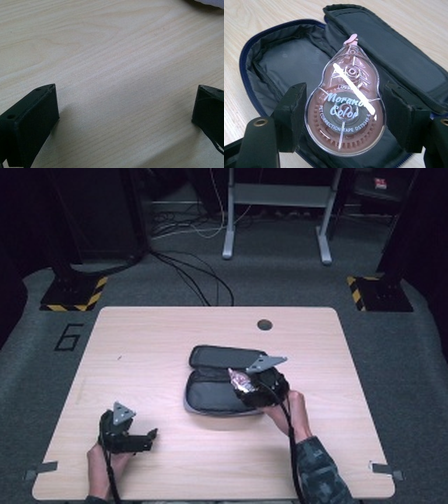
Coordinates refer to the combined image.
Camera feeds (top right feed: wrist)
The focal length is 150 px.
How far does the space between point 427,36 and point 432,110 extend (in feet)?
0.556

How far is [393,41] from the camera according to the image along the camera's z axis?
0.219 metres

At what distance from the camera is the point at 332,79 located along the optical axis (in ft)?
0.294

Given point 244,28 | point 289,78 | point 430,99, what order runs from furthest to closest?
point 244,28, point 289,78, point 430,99

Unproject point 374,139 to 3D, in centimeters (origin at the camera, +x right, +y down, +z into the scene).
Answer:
(2.0, 2.9, 7.9)

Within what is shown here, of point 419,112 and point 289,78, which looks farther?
point 289,78

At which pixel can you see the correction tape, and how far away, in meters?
(344,105), 0.080 meters

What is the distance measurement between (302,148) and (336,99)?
0.102m

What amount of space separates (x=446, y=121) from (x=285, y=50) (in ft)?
0.682

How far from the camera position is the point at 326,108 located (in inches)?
3.19

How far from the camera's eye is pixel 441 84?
181mm

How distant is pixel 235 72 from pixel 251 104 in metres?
0.060

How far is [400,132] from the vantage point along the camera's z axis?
0.075m

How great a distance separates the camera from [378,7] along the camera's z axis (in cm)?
30.2

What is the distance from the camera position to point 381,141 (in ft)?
0.571

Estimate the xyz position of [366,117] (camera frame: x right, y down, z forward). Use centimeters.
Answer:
(1.6, 1.7, 8.0)

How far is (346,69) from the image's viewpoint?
0.092 meters

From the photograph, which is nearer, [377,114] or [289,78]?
[377,114]
